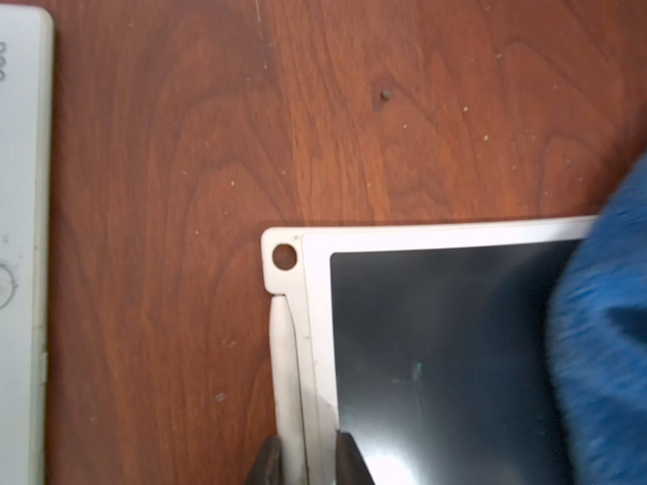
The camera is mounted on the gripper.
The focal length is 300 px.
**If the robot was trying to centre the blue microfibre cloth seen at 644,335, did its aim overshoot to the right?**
no

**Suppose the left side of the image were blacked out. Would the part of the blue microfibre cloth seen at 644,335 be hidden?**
no

